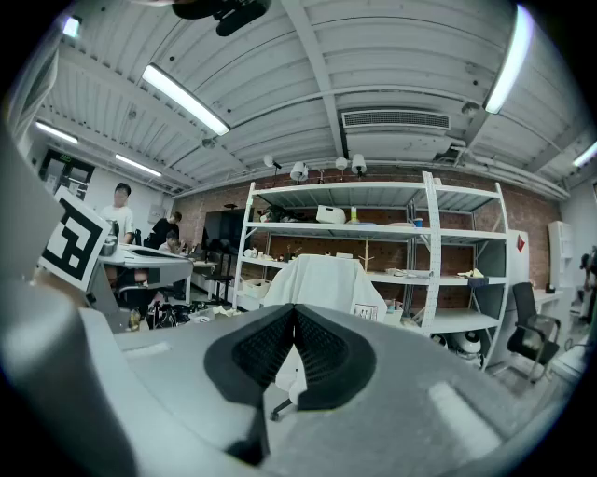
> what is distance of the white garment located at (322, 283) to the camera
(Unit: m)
about 0.53 meters
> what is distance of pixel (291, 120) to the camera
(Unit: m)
about 1.58 meters
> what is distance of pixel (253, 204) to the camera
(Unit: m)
about 2.51 meters
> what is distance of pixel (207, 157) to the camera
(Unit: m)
about 2.44 meters
